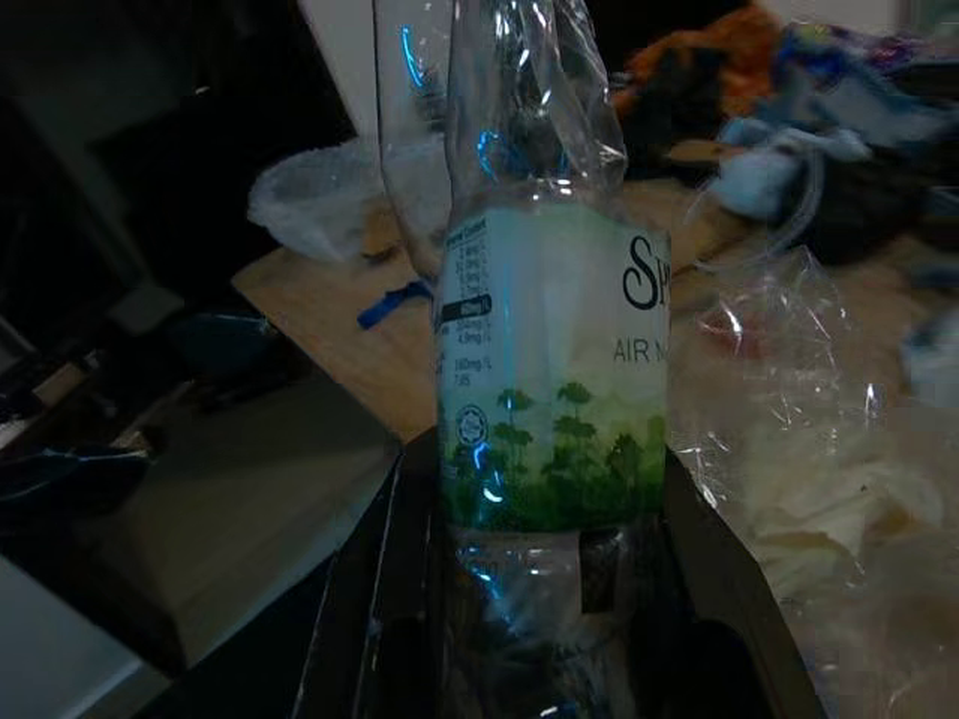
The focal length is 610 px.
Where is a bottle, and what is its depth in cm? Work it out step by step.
Position in the image: (555, 303)
Edge pixels: (438, 356), (666, 362)
Span in the image = √((666 - 438)² + (362 - 356)²) = 228 px
Real span ≈ 2.7 cm
Distance = focal length × real span / span in the image = 610 × 2.7 / 228 = 7.2 cm
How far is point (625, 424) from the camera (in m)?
0.069
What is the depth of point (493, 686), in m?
0.070
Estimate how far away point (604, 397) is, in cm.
6.8
